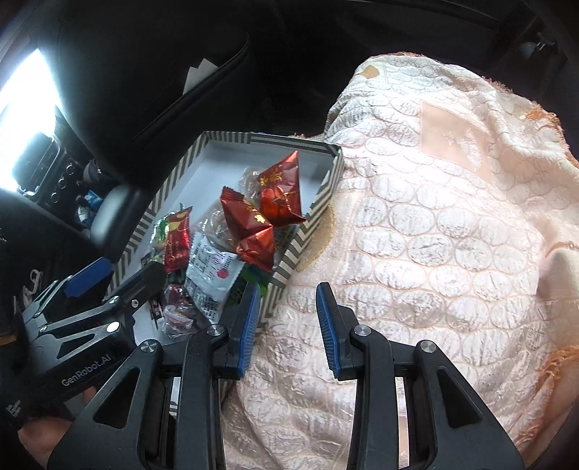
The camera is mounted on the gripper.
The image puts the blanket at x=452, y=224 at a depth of 16.2 centimetres.
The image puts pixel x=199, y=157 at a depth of 31.4 centimetres.
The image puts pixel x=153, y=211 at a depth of 28.0 centimetres.
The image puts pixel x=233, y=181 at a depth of 28.2 centimetres.
